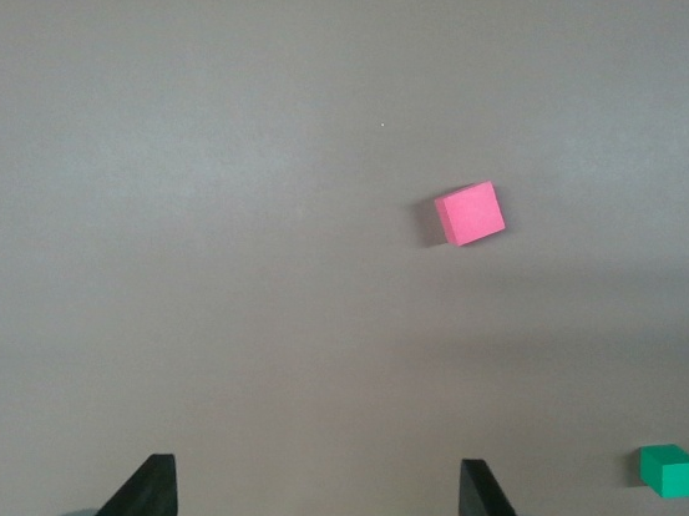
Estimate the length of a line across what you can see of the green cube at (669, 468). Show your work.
True size: about 7.3 cm
Edge pixels: (669, 444), (669, 497)
Size in the image = 497 - 444 = 53 px
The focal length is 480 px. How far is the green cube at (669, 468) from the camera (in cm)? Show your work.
Distance = focal length * true size / size in the image = 480 * 7.3 / 53 = 66.1 cm
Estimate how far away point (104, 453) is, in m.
0.69
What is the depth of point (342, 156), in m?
0.61
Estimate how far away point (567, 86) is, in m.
0.59
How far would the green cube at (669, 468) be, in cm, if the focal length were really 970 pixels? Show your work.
Distance = focal length * true size / size in the image = 970 * 7.3 / 53 = 133.6 cm
